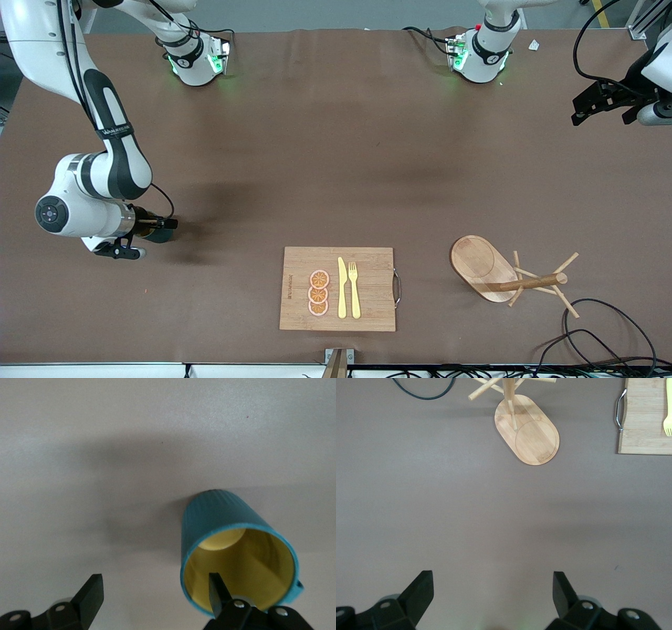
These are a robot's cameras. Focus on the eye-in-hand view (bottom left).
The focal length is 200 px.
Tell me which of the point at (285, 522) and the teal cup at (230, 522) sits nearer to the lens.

the teal cup at (230, 522)

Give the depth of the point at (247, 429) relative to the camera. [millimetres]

~194 millimetres

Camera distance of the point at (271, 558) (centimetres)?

~17.4 centimetres

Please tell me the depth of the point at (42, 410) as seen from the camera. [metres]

~0.196 metres

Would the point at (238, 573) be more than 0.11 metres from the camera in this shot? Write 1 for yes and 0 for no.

1

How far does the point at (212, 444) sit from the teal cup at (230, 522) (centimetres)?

~9.2 centimetres

